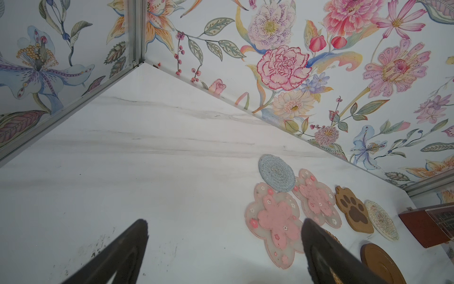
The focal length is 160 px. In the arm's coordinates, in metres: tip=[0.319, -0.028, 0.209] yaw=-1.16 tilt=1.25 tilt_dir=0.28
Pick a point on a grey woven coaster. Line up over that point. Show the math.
Grey woven coaster: at (276, 172)
Where the gripper would land: (171, 271)
Error right in the image ≈ 0.231 m
Error up in the image ≈ 0.204 m
Image right, in the arm's axes = (cos(yaw), sin(yaw)) = (cos(-1.16), sin(-1.16)) = (0.399, -0.917)
Image up, in the arm's axes = (-sin(yaw), cos(yaw)) = (0.917, 0.399)
Move = error right × image right + error up × image up = 0.231 × (0.399, -0.917) + 0.204 × (0.917, 0.399) = (0.279, -0.130) m
New position = tip + move = (0.319, -0.028) + (0.279, -0.130) = (0.598, -0.158) m
Distance to move = √(0.279² + (-0.130)²) = 0.308 m
Lined up before moving (within 0.02 m)? 0.308 ≥ 0.02, so no
